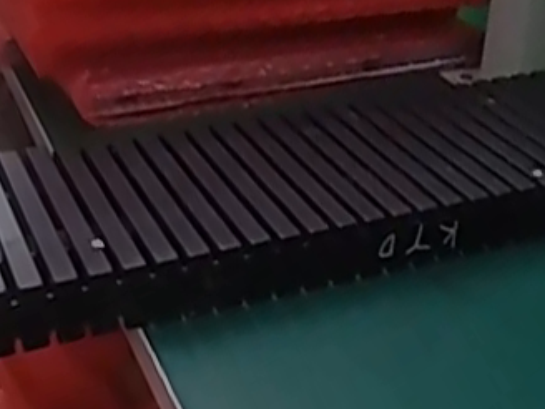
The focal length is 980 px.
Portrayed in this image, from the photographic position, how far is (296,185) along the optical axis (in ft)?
1.677

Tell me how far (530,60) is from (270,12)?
18.2 cm

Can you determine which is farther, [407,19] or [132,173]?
[407,19]

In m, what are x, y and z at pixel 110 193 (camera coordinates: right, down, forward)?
(-0.082, -0.006, 0.500)

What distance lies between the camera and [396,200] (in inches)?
19.55

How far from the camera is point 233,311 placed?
46.0 centimetres

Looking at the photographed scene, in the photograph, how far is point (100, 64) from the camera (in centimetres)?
64.0

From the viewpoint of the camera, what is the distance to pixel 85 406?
1131 millimetres

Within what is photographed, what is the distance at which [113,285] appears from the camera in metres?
0.435

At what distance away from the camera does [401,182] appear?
0.520 meters

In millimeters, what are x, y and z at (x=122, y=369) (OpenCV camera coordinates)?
(-170, 187, 1112)

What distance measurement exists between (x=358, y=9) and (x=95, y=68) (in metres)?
0.192

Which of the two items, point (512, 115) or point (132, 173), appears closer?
point (132, 173)

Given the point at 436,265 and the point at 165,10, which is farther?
the point at 165,10

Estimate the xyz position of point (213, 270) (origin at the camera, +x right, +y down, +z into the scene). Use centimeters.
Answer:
(-2.7, 3.0, 45.1)

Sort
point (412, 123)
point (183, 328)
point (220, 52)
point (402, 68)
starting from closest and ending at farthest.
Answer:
point (183, 328), point (412, 123), point (220, 52), point (402, 68)

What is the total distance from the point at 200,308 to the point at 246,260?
0.031 m

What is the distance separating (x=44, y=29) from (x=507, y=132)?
28.7cm

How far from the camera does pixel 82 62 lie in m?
0.634

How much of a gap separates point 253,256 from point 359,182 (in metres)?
0.093

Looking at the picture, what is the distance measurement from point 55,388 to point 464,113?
2.252 feet

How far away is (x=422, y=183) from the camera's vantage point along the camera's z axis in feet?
1.706

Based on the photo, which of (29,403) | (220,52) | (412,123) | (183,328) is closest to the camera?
(183,328)
